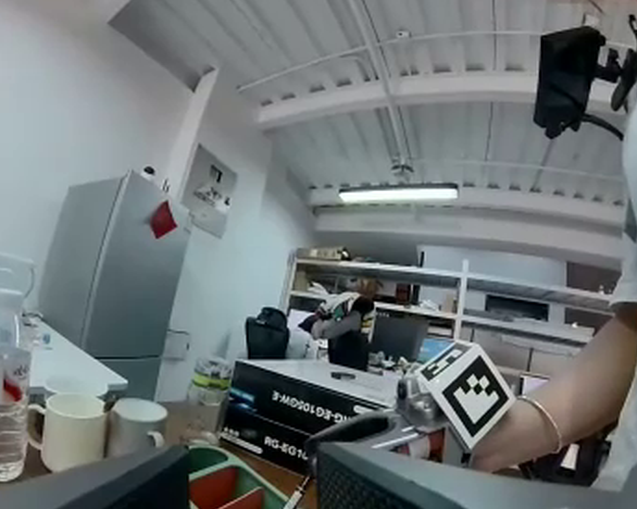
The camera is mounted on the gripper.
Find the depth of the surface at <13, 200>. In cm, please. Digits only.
95.5
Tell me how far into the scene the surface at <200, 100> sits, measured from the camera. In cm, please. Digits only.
212.7
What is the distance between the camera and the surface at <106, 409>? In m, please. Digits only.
0.249
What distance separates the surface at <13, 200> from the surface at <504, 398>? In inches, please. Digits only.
76.2
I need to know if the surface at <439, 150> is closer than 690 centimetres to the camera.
yes
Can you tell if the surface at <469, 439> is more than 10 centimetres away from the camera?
yes
